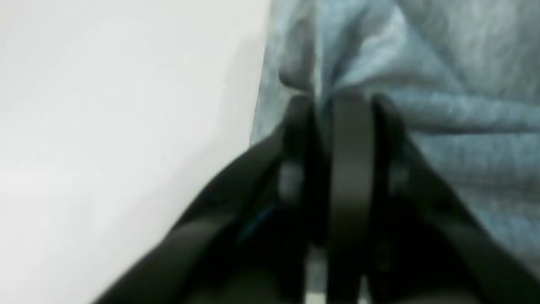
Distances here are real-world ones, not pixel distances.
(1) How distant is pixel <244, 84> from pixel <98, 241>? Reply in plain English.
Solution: About 76 millimeters.
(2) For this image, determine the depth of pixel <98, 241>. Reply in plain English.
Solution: Somewhere near 186 millimeters.
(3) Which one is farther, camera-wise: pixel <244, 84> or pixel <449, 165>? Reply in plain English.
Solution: I think pixel <244, 84>.
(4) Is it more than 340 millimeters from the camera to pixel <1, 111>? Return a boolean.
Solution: False
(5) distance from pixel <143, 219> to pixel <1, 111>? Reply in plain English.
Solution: Best guess: 60 millimeters.
